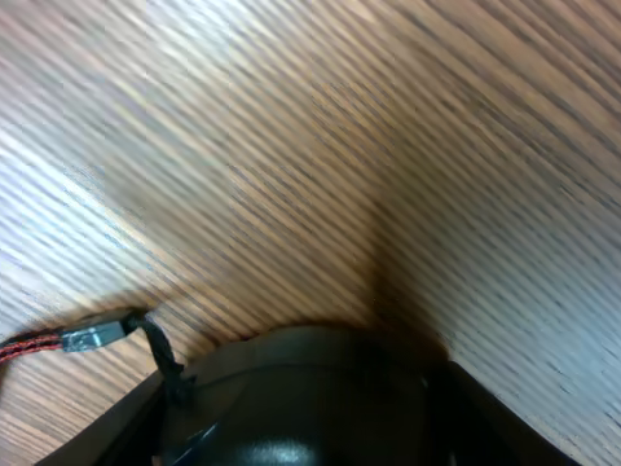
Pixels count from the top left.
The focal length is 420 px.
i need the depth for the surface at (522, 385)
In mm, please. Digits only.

98

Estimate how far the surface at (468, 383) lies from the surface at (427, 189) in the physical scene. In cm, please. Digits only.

3.9

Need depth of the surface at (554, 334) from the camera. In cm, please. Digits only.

9.3

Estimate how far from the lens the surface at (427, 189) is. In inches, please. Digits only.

3.3

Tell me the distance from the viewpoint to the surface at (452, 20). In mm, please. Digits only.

72

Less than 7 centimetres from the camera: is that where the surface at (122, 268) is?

no

